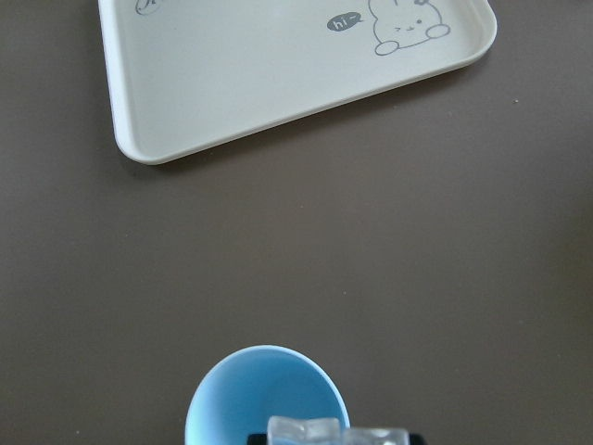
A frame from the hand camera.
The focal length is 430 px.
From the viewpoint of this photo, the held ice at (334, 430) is 14.4 centimeters away.
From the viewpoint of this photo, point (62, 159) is 35.8 centimeters away.
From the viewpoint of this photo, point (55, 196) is 34.8 centimeters away.
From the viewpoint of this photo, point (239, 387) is 23.2 centimeters away.
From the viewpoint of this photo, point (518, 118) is 30.4 centimeters away.
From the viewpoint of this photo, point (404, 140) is 31.3 centimeters away.
